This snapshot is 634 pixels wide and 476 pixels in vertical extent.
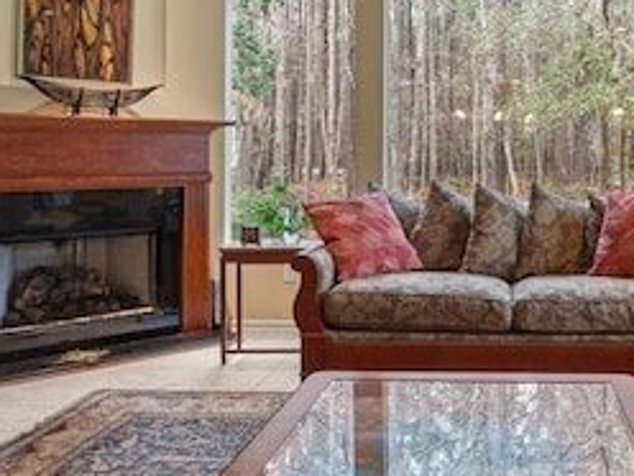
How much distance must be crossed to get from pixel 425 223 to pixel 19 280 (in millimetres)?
2267

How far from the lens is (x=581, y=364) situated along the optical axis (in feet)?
11.9

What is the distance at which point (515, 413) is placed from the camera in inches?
91.5

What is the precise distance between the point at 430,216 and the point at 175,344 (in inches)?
68.5

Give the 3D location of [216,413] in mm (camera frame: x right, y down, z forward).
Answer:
(-409, 762, 3845)

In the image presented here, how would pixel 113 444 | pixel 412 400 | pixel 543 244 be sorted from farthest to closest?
pixel 543 244
pixel 113 444
pixel 412 400

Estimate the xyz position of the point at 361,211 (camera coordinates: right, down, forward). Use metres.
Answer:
(0.25, -0.15, 4.27)

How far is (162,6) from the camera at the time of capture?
17.0 ft

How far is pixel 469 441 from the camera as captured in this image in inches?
84.2

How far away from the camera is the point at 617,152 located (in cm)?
492

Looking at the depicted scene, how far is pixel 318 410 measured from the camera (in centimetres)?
246

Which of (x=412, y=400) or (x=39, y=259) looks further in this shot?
(x=39, y=259)

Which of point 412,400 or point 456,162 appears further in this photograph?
point 456,162

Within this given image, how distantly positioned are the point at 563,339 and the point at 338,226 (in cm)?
128

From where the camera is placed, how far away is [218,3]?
5.28 metres

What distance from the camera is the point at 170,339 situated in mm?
5127

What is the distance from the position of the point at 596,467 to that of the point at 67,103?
3.81 metres

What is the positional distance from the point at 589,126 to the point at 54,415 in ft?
11.1

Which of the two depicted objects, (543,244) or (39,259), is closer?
(543,244)

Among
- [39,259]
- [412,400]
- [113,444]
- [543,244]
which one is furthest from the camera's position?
[39,259]

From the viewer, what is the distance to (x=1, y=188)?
454 cm

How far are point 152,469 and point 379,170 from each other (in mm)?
2572

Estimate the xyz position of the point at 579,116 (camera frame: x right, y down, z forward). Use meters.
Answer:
(1.71, -0.79, 4.95)
